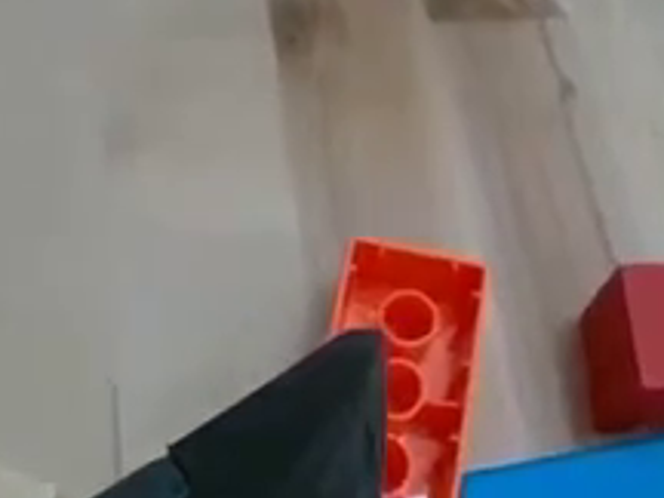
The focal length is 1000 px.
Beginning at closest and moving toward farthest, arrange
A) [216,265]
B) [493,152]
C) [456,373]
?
[456,373] < [216,265] < [493,152]

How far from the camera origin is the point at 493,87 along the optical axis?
0.268m

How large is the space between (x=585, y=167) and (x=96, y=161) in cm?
12.2

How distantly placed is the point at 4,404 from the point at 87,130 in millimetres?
68

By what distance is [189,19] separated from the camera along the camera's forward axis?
0.269 meters

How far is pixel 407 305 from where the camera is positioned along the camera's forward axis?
0.701ft

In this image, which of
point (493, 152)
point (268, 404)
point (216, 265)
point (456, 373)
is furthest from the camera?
point (493, 152)

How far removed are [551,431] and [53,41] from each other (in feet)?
0.512

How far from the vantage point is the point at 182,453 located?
0.256ft

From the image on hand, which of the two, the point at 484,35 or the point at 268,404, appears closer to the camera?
the point at 268,404

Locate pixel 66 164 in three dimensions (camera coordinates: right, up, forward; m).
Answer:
(-0.061, 0.020, 0.247)

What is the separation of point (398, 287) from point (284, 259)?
0.110 feet

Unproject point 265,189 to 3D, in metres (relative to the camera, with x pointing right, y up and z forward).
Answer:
(-0.015, 0.015, 0.249)

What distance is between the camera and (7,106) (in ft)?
0.829

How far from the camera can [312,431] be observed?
8.1cm

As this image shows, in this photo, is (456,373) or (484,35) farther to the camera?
(484,35)

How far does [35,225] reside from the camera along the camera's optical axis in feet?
0.785

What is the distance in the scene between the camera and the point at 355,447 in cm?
8.9

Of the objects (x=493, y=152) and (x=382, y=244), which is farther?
(x=493, y=152)

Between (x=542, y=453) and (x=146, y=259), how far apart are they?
3.94 inches

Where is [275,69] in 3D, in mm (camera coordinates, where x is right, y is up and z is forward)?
(-14, 47, 265)

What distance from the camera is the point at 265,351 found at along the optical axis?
0.230 m

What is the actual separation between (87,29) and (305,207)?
7.4cm
